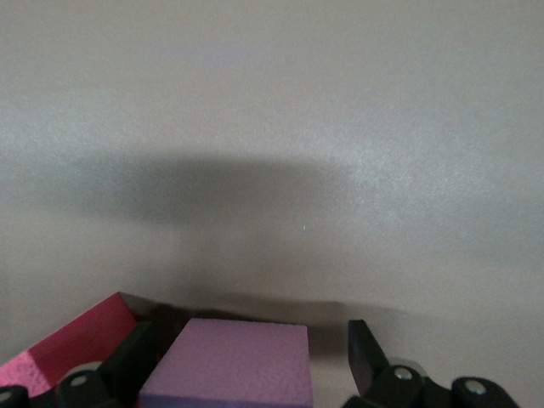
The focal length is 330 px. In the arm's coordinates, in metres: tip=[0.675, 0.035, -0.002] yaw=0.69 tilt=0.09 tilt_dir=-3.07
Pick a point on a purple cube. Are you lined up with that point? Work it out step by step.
Purple cube: pixel (230, 370)
Spot straight below the gripper: (252, 325)
Offset right in the picture ~ -0.003 m
Offset up in the picture ~ -0.002 m
Picture right, in the arm's axes = (cos(yaw), sin(yaw)) = (cos(0.69), sin(0.69)) = (0.771, 0.637)
Picture up, in the arm's axes = (-sin(yaw), cos(yaw)) = (-0.637, 0.771)
Move = offset right * picture right + offset up * picture up = -0.003 * (0.771, 0.637) + (-0.002) * (-0.637, 0.771) = (-0.001, -0.003) m
Target = tip + move = (0.675, 0.035) + (-0.001, -0.003) = (0.674, 0.032) m
Distance to move = sqrt((-0.001)**2 + (-0.003)**2) = 0.003 m
Lined up (within 0.02 m)? 0.003 < 0.02, so yes
